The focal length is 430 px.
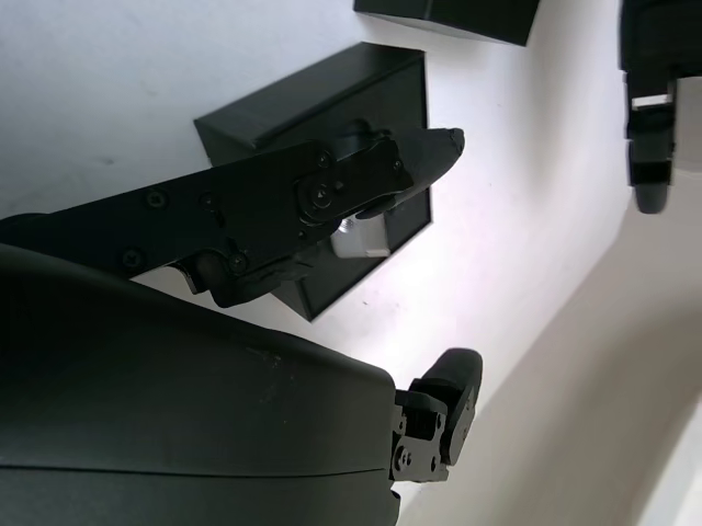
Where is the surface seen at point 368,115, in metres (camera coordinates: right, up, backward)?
(0.003, 0.059, -0.171)

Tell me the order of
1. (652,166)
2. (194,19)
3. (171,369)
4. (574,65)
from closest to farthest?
1. (171,369)
2. (194,19)
3. (652,166)
4. (574,65)

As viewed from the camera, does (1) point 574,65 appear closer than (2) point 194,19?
No

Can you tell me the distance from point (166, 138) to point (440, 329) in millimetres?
346

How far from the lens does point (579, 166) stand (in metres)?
0.533

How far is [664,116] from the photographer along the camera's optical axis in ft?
0.812

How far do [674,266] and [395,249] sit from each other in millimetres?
1204

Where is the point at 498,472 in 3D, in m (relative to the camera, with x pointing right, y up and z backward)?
(0.266, -0.402, -0.824)

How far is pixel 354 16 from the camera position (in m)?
0.191

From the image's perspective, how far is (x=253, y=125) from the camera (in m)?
0.149

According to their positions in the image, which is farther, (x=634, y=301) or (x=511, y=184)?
(x=634, y=301)

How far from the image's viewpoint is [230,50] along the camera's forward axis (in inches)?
6.29

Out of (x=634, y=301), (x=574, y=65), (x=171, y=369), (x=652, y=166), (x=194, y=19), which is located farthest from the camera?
(x=634, y=301)

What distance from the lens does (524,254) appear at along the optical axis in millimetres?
542

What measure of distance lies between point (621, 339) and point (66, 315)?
3.841 feet

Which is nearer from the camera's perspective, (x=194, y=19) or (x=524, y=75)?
(x=194, y=19)

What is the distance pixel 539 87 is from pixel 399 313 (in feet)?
0.731

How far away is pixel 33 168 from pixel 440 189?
0.250 meters

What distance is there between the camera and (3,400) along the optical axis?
44 mm

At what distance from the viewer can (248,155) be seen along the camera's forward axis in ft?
0.475

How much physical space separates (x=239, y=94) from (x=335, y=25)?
0.178ft

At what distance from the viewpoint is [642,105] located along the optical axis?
9.78 inches

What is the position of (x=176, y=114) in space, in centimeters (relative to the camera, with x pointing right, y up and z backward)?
(-6.7, 5.5, -15.7)
